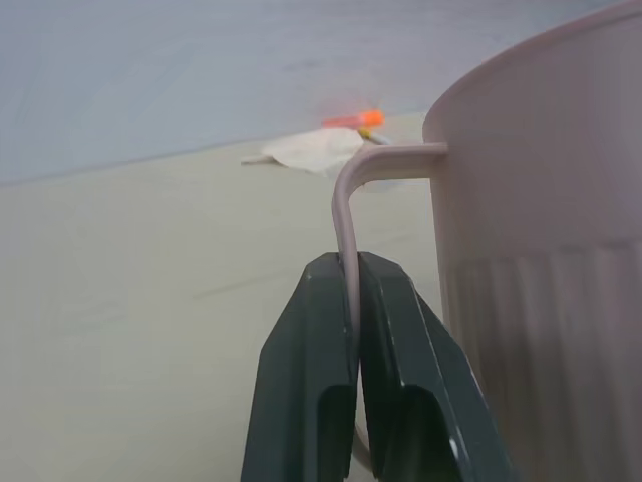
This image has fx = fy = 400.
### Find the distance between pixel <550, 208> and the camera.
8 centimeters

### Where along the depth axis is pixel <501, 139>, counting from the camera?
8 centimeters

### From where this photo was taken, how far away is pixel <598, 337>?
7 centimeters

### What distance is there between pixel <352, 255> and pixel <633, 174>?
5 centimeters

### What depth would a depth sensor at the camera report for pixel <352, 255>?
8 centimeters

